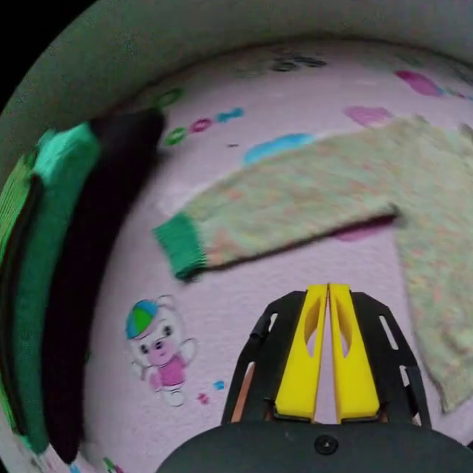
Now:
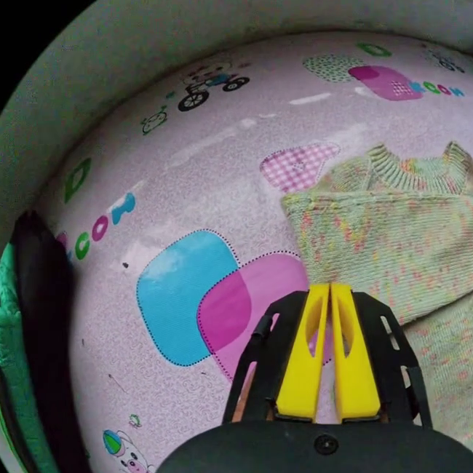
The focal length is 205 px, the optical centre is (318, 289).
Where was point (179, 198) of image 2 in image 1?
[290, 115]
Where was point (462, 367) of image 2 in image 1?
out of view
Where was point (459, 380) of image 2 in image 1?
out of view
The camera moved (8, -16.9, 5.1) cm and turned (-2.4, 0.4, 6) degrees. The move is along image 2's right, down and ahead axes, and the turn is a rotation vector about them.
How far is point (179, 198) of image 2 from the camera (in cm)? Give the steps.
In image 1: (290, 115)
Lens distortion: too large to triangulate
Estimated depth: about 18.3 cm
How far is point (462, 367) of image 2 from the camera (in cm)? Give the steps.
In image 1: out of view, so can't triangulate
Estimated depth: about 18.9 cm
